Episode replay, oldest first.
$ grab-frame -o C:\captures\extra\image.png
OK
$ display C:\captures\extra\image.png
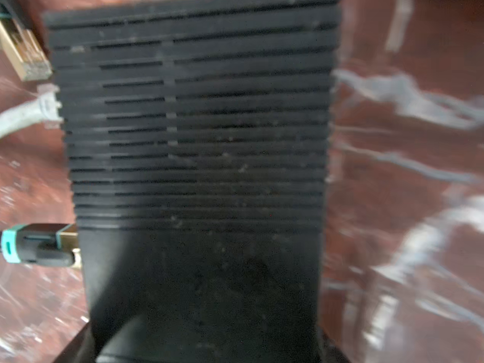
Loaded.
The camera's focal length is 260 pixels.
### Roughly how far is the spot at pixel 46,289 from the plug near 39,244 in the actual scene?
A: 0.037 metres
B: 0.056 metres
B

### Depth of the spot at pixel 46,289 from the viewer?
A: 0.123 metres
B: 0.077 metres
A

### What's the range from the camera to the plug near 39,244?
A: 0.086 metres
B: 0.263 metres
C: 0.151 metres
A

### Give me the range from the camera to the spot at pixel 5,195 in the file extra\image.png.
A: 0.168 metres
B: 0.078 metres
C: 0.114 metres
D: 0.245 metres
C

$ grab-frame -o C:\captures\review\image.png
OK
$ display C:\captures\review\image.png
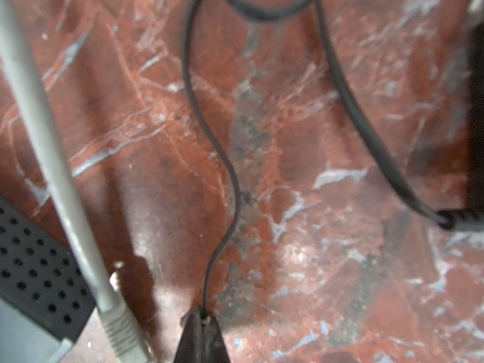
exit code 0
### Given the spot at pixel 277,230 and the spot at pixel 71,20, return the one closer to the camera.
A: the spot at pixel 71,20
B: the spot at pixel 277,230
A

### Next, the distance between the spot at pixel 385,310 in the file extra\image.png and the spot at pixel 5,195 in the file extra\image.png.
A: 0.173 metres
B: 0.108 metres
A

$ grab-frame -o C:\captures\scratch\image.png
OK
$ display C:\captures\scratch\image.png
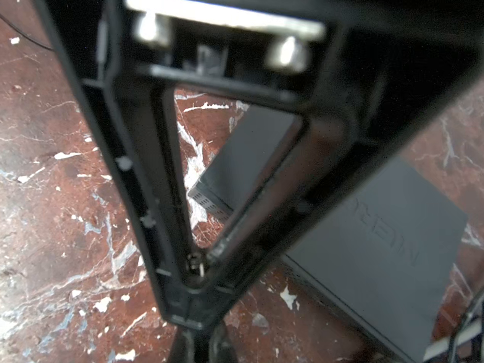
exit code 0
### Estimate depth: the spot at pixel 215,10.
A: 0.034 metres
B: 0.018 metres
A

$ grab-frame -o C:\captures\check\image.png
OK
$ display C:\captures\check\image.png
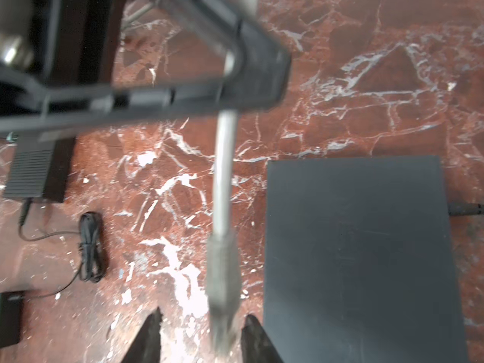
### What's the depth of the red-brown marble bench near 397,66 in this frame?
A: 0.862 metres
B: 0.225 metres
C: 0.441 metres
B

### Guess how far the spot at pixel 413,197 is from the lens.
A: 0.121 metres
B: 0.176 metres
B

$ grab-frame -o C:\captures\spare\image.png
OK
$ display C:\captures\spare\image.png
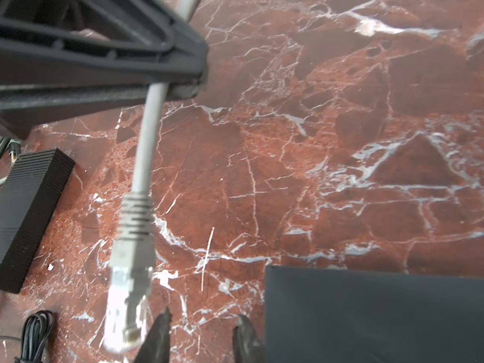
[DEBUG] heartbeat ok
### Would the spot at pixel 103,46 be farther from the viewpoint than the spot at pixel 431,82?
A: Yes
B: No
B

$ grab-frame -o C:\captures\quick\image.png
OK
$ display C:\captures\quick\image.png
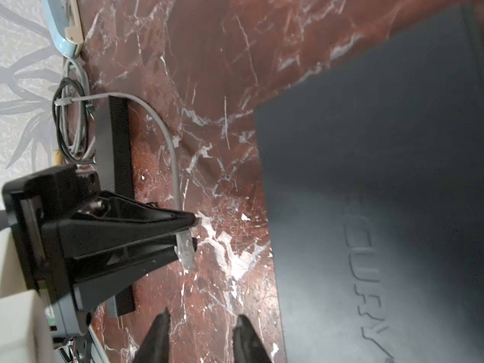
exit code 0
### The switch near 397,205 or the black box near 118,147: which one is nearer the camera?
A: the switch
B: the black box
A

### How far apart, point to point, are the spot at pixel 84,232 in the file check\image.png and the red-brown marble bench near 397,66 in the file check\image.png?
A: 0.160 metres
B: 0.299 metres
B

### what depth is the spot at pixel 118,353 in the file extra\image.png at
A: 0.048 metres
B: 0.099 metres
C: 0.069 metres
C

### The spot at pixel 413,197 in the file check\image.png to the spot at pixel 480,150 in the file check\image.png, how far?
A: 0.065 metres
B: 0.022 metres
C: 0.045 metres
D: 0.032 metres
A

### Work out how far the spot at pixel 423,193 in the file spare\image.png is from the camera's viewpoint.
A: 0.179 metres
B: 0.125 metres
A

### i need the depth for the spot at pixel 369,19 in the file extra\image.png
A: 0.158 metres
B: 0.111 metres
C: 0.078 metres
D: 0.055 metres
C

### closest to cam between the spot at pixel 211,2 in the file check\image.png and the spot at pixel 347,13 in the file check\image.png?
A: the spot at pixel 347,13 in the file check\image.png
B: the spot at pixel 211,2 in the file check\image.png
B

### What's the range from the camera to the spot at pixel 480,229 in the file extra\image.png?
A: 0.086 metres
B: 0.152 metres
A

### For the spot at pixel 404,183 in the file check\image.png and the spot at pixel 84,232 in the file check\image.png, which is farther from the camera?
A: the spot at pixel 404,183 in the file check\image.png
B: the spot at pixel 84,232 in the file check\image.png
B

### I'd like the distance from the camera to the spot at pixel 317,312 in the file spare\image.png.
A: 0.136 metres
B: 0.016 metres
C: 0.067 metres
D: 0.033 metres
A

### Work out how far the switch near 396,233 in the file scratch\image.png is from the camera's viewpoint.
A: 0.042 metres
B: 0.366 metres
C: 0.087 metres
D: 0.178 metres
D

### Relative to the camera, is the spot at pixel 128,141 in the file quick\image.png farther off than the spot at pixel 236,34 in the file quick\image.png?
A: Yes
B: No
A

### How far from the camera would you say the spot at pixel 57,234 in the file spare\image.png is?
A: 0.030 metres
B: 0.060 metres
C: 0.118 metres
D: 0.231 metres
D

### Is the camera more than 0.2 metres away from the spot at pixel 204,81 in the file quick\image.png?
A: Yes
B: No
A

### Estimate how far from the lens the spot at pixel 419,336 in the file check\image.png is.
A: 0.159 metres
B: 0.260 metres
A

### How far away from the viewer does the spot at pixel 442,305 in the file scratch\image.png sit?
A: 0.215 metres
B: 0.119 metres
A

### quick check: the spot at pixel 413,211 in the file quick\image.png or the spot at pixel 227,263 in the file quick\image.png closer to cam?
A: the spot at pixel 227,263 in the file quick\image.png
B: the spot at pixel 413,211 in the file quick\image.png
B

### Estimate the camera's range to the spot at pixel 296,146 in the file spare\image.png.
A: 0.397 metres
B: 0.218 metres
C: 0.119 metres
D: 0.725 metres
B

